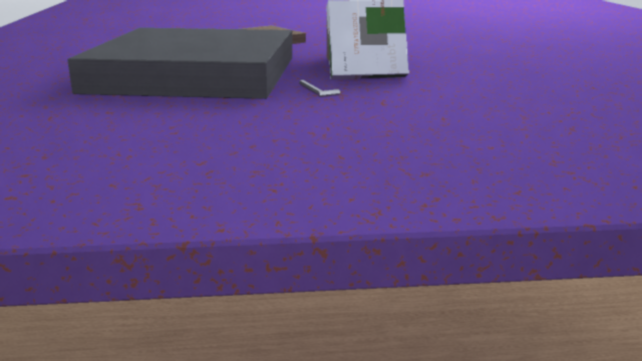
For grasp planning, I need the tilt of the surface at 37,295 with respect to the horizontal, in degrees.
90 degrees.
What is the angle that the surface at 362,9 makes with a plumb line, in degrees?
29 degrees.
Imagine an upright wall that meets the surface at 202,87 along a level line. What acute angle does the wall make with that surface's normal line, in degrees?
90 degrees.
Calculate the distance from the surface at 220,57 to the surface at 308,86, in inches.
3 inches.
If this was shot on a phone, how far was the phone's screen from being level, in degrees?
68 degrees.
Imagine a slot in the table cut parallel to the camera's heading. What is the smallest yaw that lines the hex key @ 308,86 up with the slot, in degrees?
24 degrees.
